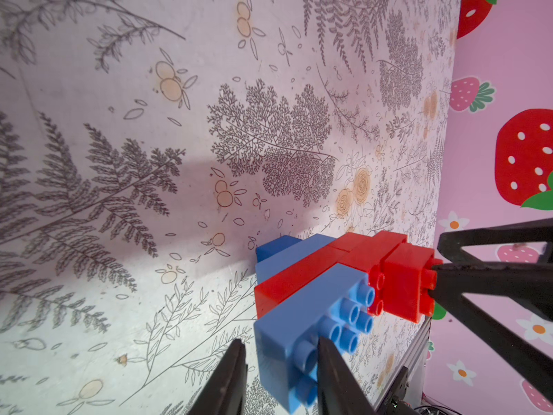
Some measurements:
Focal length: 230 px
Input: Give me the depth of point column 76, row 229. No need to be exact.
Output: 10 centimetres.
Input: Give the range difference of point column 465, row 192 relative to point column 338, row 233. No need to be exact.
Output: 29 centimetres.
Input: which is deeper point column 187, row 214 or point column 262, row 163
Output: Point column 262, row 163.
Input: Measure how far point column 465, row 192 and point column 187, row 214 are from each other. No need to be exact.
Output: 64 centimetres.
Input: Say the depth of point column 425, row 117. No need to be exact.
Output: 40 centimetres.
Input: Give me the depth of point column 264, row 186. No need to be exact.
Output: 17 centimetres.
Input: I'd like to know the distance between point column 262, row 163 and point column 76, row 229. No need to be exact.
Output: 11 centimetres.
Input: Give an estimate of the distance between point column 338, row 233 and point column 264, row 186. No need to be exact.
Output: 12 centimetres.
